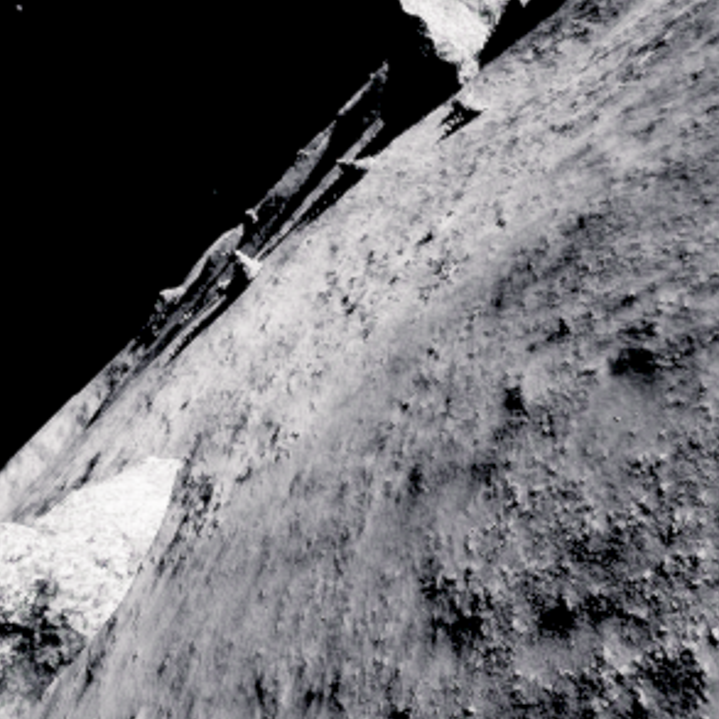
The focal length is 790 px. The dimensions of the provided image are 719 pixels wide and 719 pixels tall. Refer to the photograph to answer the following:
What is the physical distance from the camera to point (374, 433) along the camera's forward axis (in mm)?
14428

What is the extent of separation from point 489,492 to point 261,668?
4.24 meters

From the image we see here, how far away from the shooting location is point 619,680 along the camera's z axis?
592cm

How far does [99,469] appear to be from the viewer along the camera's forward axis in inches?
1237

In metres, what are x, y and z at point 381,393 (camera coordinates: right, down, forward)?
(0.51, 0.55, 15.75)

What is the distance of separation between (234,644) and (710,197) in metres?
9.31

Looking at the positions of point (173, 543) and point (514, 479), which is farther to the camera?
point (173, 543)

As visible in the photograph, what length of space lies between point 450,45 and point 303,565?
1643 inches

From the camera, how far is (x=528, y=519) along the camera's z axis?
27.2 feet

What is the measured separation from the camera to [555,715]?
20.7 feet

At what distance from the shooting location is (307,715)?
9753 mm

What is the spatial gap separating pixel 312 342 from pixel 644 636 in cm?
1930

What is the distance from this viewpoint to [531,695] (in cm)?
667

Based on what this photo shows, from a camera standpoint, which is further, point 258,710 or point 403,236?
point 403,236

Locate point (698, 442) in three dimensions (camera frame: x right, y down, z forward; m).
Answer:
(2.91, 0.71, 6.63)

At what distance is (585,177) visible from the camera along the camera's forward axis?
14.9 meters

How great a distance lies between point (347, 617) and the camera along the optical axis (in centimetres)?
1050

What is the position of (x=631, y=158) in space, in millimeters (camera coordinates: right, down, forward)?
(4879, -3573, 13160)

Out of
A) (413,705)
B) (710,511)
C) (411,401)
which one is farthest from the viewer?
(411,401)

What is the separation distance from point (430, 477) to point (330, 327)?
45.4 feet

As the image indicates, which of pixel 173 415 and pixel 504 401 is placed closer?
pixel 504 401

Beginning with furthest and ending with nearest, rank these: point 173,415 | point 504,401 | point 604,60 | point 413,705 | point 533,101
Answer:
point 533,101, point 173,415, point 604,60, point 504,401, point 413,705

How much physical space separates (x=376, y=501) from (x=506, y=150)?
1816 centimetres
